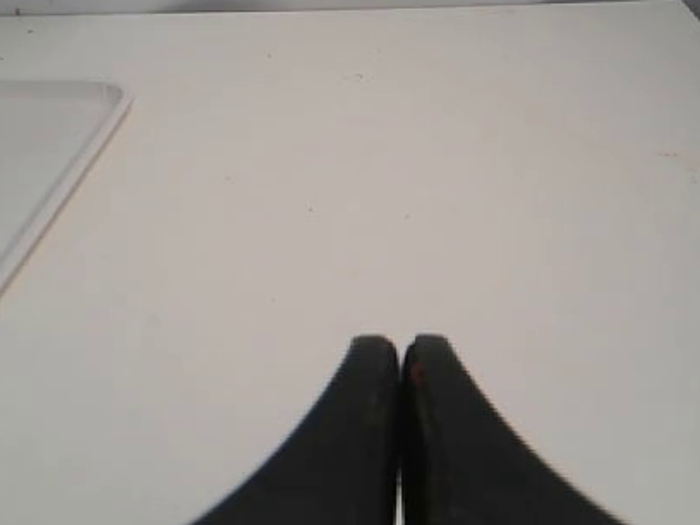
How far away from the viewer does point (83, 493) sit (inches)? Approximately 12.9 in
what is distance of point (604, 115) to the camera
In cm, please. Approximately 54.2 cm
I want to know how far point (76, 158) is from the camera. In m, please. Approximately 0.520 m
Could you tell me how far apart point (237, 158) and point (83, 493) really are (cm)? Approximately 24.3 cm
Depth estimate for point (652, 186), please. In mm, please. Approximately 474 mm
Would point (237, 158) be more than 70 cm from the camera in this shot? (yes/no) No
